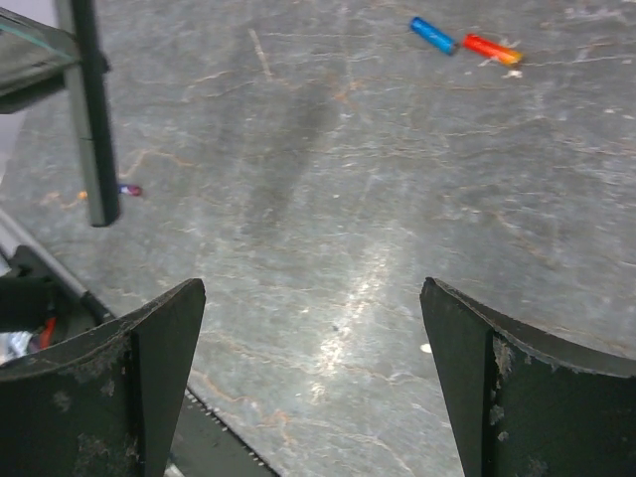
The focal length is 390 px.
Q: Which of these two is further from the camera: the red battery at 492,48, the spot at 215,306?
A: the spot at 215,306
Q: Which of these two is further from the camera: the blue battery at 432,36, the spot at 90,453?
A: the blue battery at 432,36
